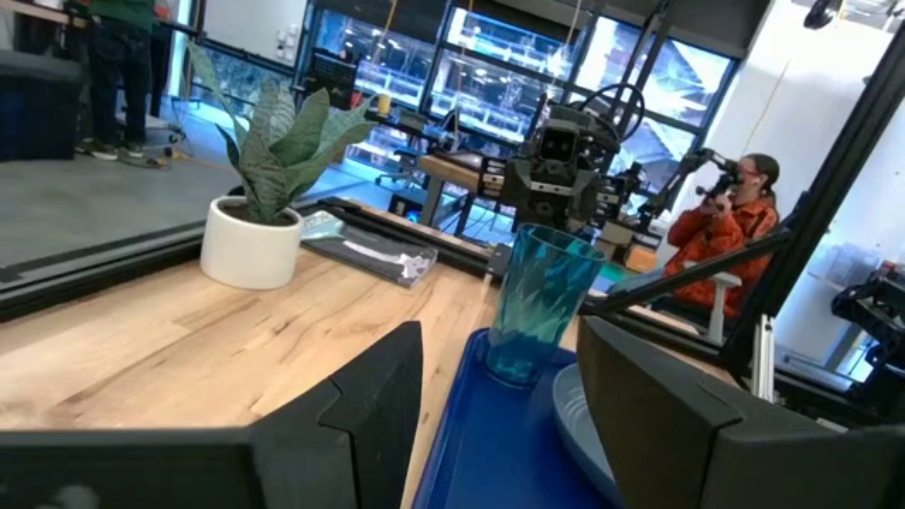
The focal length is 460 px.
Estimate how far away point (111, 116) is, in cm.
318.7
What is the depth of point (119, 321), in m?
0.38
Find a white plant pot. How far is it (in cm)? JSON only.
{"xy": [249, 252], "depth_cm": 48.1}
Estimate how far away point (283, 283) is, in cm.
52.5
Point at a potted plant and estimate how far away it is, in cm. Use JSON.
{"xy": [280, 153], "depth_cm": 46.7}
